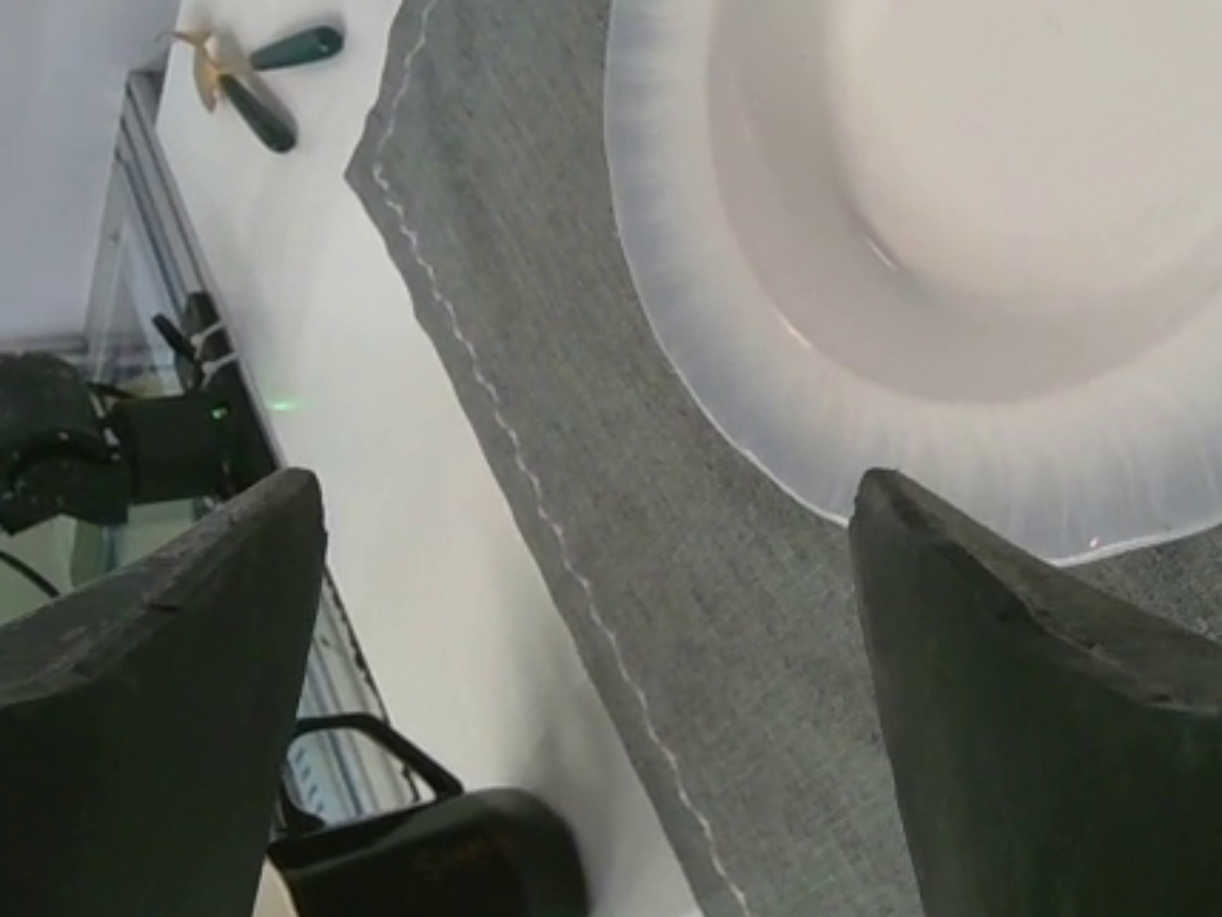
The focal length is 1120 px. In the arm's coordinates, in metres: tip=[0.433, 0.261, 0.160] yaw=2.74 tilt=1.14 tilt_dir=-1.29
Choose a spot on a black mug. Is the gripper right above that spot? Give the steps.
Black mug: pixel (440, 904)
Where the gripper would land: (1044, 415)
Error right in the picture ≈ -0.192 m
Error up in the picture ≈ -0.186 m
Picture right, in the arm's axes = (cos(yaw), sin(yaw)) = (cos(2.74), sin(2.74)) = (-0.920, 0.391)
Picture up, in the arm's axes = (-sin(yaw), cos(yaw)) = (-0.391, -0.920)
Move = error right × picture right + error up × picture up = -0.192 × (-0.920, 0.391) + (-0.186) × (-0.391, -0.920) = (0.249, 0.096) m
New position = tip + move = (0.433, 0.261) + (0.249, 0.096) = (0.682, 0.357) m
Distance to move = √(0.249² + 0.096²) = 0.267 m
Lined up (within 0.02 m)? 0.267 ≥ 0.02, so no
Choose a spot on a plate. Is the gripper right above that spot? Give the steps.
Plate: pixel (1055, 95)
Where the gripper would land: (1044, 415)
Error right in the picture ≈ -0.018 m
Error up in the picture ≈ 0.065 m
Picture right, in the arm's axes = (cos(yaw), sin(yaw)) = (cos(2.74), sin(2.74)) = (-0.920, 0.391)
Picture up, in the arm's axes = (-sin(yaw), cos(yaw)) = (-0.391, -0.920)
Move = error right × picture right + error up × picture up = -0.018 × (-0.920, 0.391) + 0.065 × (-0.391, -0.920) = (-0.009, -0.067) m
New position = tip + move = (0.433, 0.261) + (-0.009, -0.067) = (0.424, 0.194) m
Distance to move = √((-0.009)² + (-0.067)²) = 0.068 m
Lined up (within 0.02 m)? 0.068 ≥ 0.02, so no
